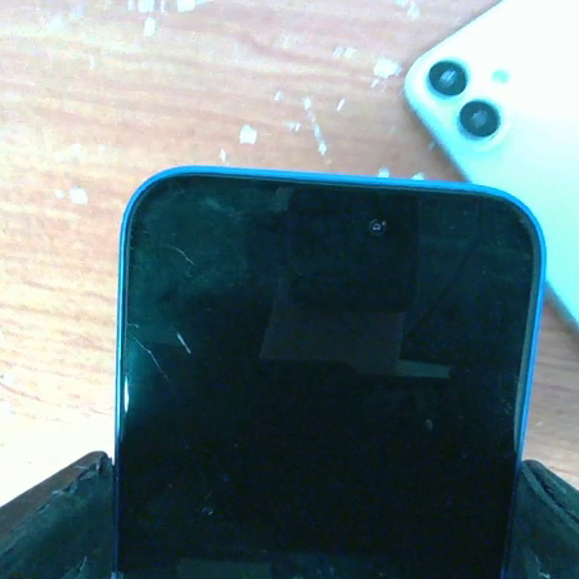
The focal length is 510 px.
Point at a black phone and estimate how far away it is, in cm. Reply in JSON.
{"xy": [327, 331], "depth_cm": 8.6}
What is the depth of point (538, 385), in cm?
17.0
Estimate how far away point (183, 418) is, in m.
0.088
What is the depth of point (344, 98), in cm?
18.3
